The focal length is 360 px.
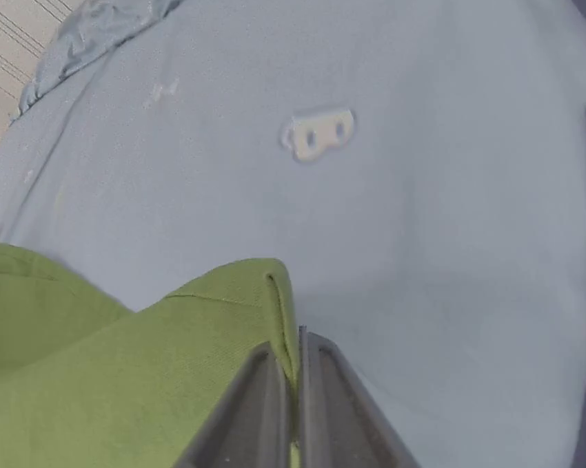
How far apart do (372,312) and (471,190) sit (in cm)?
6.5

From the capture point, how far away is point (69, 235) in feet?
1.102

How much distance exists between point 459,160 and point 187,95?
0.257 metres

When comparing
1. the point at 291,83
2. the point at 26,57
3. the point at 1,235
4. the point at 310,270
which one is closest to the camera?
the point at 310,270

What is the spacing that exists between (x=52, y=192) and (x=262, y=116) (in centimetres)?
36.0

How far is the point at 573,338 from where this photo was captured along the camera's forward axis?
0.103 metres

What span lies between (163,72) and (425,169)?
336mm

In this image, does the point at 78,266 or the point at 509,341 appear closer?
the point at 509,341

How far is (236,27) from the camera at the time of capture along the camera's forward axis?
0.315m

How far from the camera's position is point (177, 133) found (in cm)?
28.9

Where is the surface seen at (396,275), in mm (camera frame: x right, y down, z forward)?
(42, 18, 146)

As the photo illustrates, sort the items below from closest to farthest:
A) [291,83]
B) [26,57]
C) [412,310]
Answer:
[412,310]
[291,83]
[26,57]

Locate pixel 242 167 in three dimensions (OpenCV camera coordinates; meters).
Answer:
(-0.033, -0.042, 0.224)

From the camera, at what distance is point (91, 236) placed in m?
0.305

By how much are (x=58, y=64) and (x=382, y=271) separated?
0.955m

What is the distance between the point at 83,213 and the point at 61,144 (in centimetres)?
24.3

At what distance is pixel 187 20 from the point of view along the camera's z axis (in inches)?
15.96

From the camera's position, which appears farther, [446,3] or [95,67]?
[95,67]

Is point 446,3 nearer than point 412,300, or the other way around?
point 412,300

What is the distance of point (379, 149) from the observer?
173 mm

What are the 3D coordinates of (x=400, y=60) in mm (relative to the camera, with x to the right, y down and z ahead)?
(63, -98, 184)

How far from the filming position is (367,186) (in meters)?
0.169

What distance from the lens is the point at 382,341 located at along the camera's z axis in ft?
0.461
